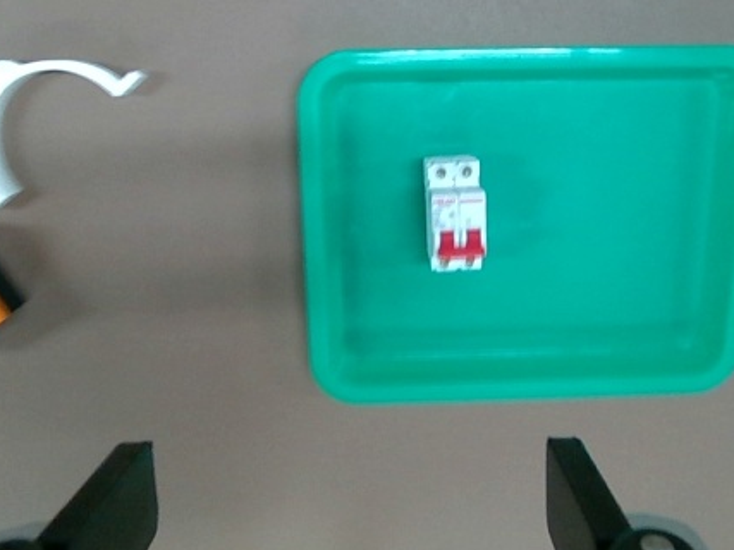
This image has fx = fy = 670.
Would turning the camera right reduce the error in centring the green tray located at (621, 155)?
yes
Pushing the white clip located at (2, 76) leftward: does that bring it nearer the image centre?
no
